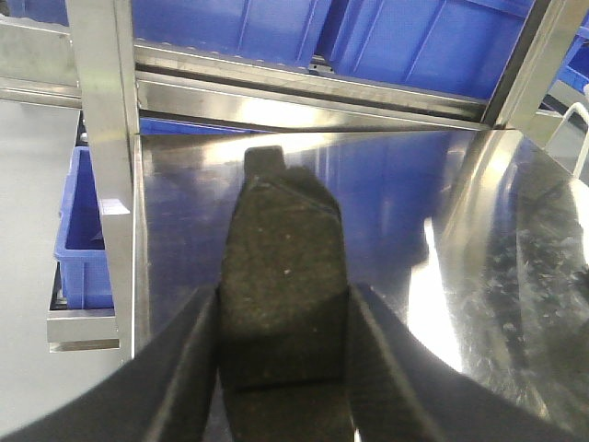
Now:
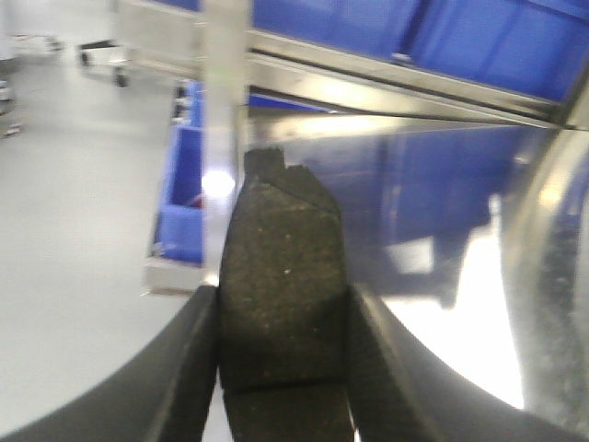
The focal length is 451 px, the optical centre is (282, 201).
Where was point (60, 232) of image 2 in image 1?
out of view
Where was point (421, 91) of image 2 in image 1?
[342, 101]
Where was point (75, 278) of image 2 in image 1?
out of view
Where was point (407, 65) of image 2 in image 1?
[325, 74]
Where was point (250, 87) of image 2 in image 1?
[145, 112]
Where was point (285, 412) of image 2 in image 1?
moved
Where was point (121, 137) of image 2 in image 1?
[26, 157]
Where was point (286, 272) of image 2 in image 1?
moved
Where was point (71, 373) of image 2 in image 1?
out of view
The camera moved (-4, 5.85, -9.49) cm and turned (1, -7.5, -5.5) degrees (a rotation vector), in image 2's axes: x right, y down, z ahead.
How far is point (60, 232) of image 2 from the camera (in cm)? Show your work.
Same point in image 1: out of view, so can't triangulate
Depth by eye: about 156.5 cm
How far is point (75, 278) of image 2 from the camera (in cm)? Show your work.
Same point in image 1: out of view, so can't triangulate
Depth by eye: about 141.7 cm
